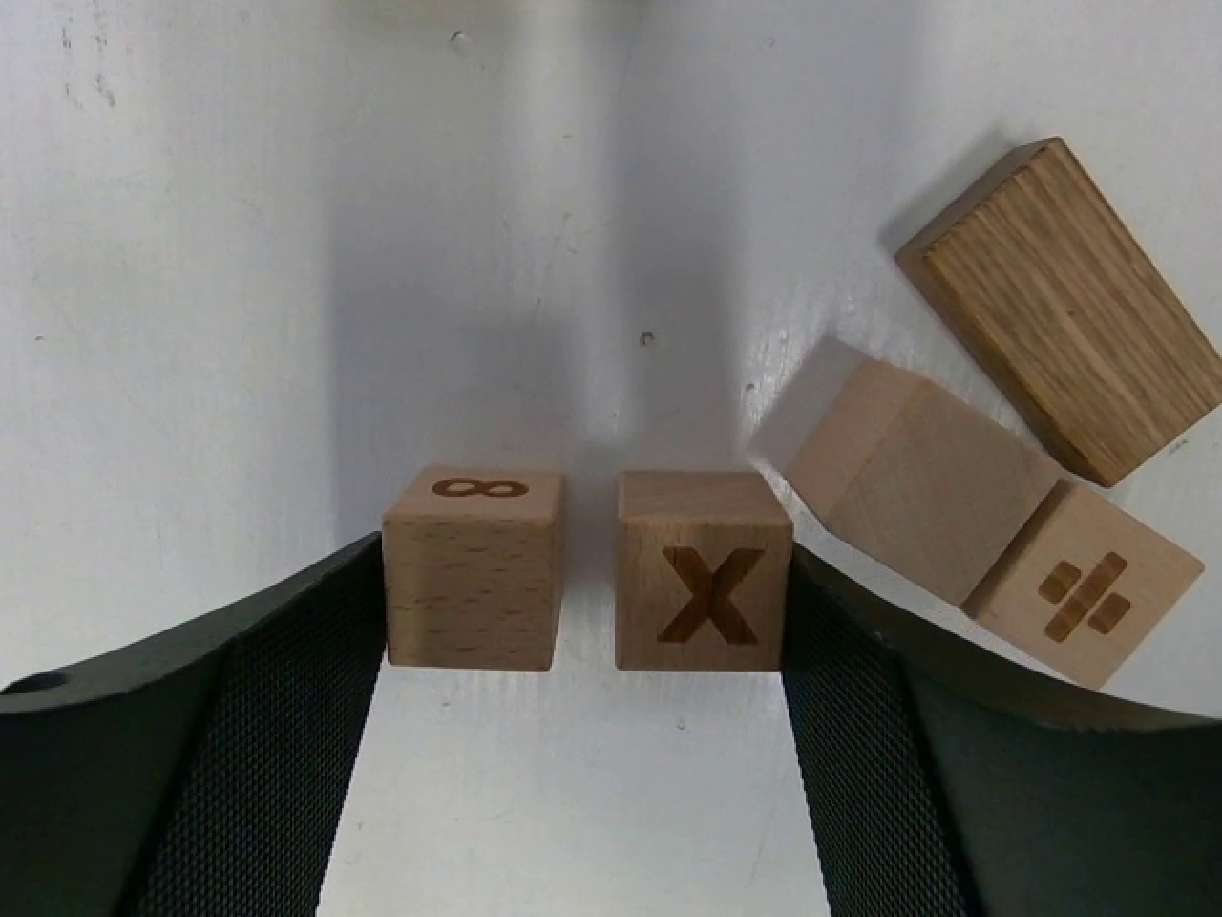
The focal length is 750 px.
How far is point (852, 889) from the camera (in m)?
0.099
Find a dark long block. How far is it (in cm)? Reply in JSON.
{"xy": [1060, 306], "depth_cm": 13.1}
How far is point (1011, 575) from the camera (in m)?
0.129
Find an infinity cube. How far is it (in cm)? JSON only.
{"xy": [474, 568], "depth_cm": 12.8}
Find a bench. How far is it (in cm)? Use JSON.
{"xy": [230, 287], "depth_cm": 14.5}
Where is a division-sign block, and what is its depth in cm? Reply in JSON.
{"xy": [955, 507], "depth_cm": 12.6}
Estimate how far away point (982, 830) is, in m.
0.065
